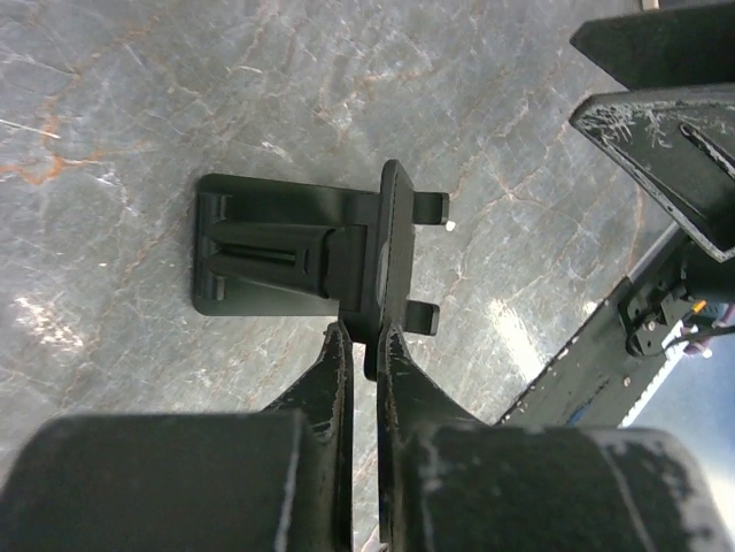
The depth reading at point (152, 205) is 21 centimetres.
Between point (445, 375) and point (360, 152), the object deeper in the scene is point (445, 375).
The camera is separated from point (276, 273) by 18 centimetres.
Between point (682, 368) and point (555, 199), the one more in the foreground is point (555, 199).
